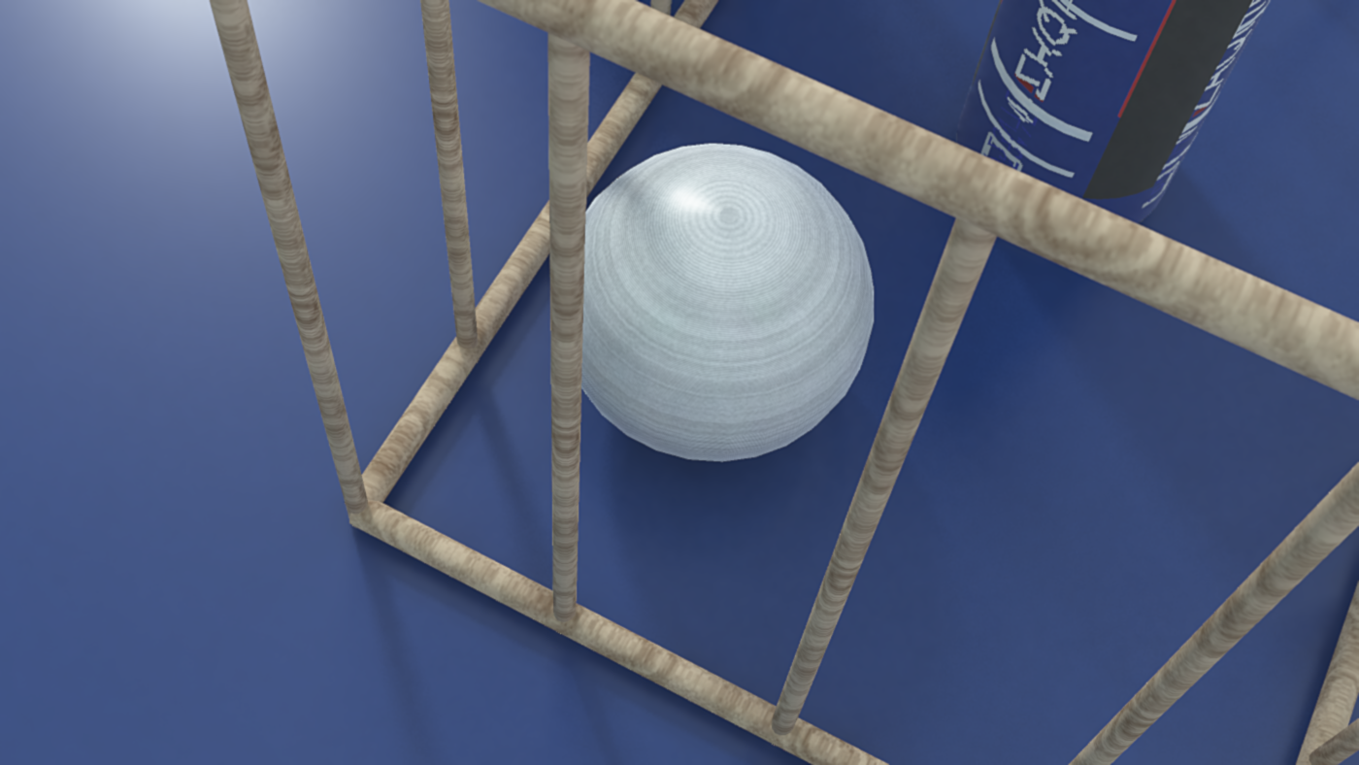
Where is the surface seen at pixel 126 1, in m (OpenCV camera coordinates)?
(-0.140, -0.096, 0.430)

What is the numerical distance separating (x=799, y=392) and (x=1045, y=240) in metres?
0.16

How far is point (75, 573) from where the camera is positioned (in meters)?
0.36

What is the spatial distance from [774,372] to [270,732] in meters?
0.12

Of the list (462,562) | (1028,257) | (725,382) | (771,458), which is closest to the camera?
(725,382)

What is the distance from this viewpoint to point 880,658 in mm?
361

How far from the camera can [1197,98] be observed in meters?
0.37

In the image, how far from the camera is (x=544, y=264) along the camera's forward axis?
0.40 m

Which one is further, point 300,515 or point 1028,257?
point 1028,257

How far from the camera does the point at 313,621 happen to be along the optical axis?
357mm

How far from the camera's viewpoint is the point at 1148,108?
0.36m

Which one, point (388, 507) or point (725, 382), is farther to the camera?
point (388, 507)

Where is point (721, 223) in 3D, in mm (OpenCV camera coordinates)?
(8, -31, 330)

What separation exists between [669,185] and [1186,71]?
0.365 feet

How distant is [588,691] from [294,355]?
10.3 centimetres

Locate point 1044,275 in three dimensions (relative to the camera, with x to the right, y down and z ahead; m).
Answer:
(0.087, -0.026, 0.409)

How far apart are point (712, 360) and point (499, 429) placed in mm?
70

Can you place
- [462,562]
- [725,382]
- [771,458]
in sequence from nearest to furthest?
[725,382]
[462,562]
[771,458]

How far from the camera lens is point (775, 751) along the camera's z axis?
0.35 meters

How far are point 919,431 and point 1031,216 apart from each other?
21.5cm

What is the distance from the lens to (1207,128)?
43.3 centimetres

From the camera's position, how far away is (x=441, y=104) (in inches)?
11.90
